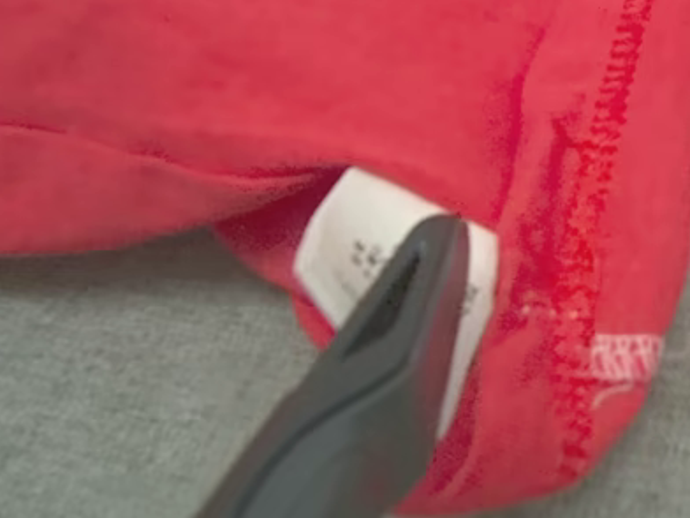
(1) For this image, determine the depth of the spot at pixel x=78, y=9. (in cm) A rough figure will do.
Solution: 15 centimeters
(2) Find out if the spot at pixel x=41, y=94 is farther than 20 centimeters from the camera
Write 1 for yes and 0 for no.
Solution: 0
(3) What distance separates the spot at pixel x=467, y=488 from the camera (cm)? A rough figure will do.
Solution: 11 centimeters
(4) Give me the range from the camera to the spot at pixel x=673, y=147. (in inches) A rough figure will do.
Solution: 5 inches
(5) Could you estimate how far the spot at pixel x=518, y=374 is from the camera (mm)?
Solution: 108 millimeters
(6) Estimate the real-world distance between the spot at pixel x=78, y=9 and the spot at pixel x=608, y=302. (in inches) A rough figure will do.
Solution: 4 inches
